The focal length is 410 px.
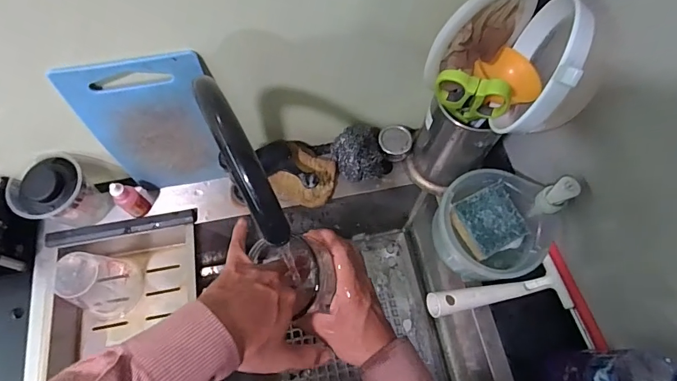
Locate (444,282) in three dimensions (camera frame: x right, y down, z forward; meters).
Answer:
(0.164, 0.143, 0.640)

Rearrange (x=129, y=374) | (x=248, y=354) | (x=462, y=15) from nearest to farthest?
1. (x=129, y=374)
2. (x=248, y=354)
3. (x=462, y=15)

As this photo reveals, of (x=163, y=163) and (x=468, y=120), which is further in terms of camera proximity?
(x=163, y=163)

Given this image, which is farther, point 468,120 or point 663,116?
point 468,120

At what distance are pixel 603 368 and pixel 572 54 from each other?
0.297 meters

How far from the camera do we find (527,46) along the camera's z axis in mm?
471

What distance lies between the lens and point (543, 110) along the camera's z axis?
1.234 feet

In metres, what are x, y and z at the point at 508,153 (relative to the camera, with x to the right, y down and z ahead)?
(0.260, -0.057, 0.626)

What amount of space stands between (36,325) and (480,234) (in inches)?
22.94

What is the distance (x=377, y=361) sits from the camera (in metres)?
0.424

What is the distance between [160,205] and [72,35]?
2.028 ft

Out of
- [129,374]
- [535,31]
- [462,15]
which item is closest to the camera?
[129,374]

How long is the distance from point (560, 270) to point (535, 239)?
0.226 feet

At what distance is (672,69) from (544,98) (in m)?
0.152

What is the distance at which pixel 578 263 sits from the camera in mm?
524

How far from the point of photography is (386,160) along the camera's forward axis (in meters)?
0.616

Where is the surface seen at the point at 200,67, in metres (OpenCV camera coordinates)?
(-0.143, -0.127, 0.422)

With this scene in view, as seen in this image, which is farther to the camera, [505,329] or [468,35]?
[505,329]

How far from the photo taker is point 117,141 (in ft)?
1.621

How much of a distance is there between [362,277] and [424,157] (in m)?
0.230

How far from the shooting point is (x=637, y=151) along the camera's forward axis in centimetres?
42.8

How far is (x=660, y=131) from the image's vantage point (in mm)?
405

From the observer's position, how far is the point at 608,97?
0.461 meters
